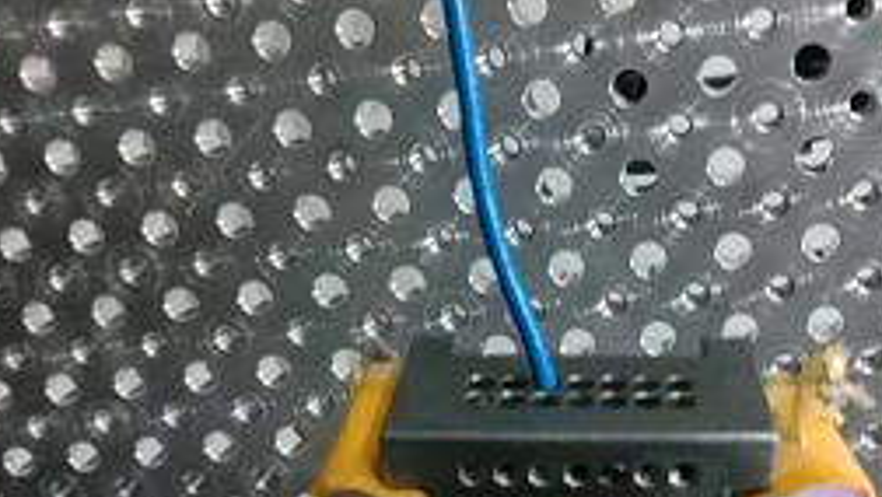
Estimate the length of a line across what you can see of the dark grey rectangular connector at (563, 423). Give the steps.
Actual size ≈ 4.4 cm
Opposite edges: (390, 423), (771, 423)
Apparent size = 771 − 390 = 381 px
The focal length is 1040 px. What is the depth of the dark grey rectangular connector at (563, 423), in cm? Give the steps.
Depth = focal length × actual size ÷ apparent size = 1040 × 4.4 ÷ 381 = 12.0 cm
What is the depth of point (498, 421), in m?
0.12
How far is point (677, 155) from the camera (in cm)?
23.7
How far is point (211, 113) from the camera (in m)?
0.25
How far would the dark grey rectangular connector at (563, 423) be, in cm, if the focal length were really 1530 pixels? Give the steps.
Depth = focal length × actual size ÷ apparent size = 1530 × 4.4 ÷ 381 = 17.7 cm
